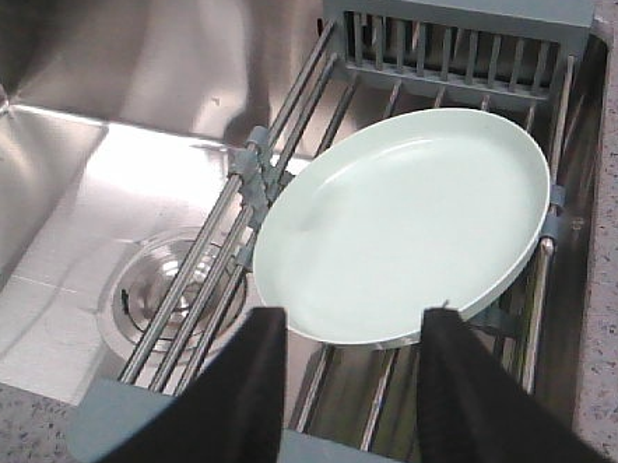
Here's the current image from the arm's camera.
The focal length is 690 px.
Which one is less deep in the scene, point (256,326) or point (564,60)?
Point (256,326)
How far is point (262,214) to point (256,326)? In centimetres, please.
Around 31.6 centimetres
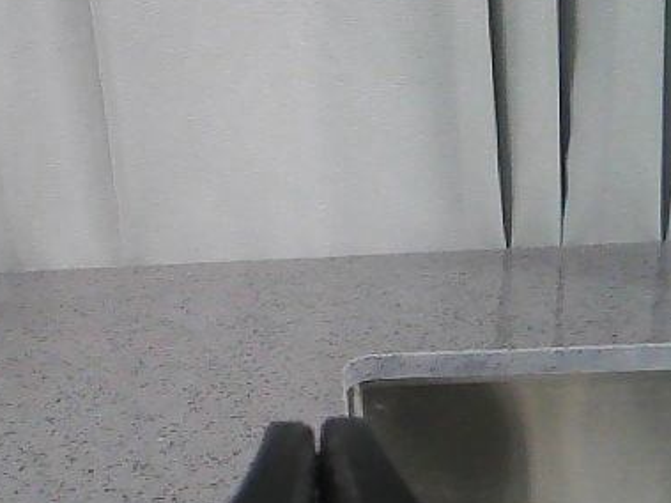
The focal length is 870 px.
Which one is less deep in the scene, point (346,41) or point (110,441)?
Point (110,441)
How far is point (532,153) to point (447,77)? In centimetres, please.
Around 8.0 centimetres
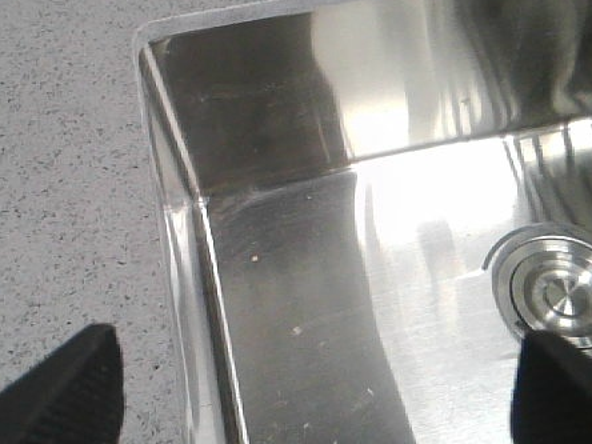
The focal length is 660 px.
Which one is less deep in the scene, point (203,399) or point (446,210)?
Point (203,399)
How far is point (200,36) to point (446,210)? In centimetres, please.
Around 26.8 centimetres
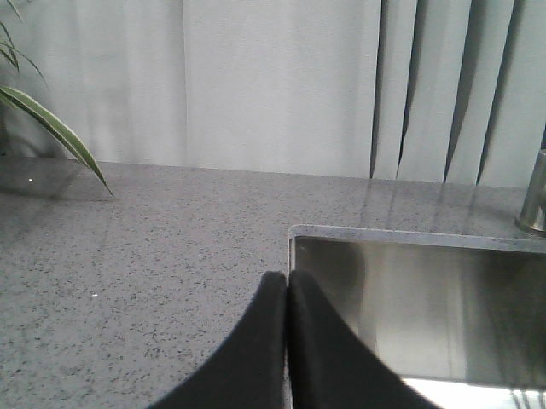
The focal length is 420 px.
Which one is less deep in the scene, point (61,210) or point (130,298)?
Point (130,298)
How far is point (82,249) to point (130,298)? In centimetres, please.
Around 10.0 centimetres
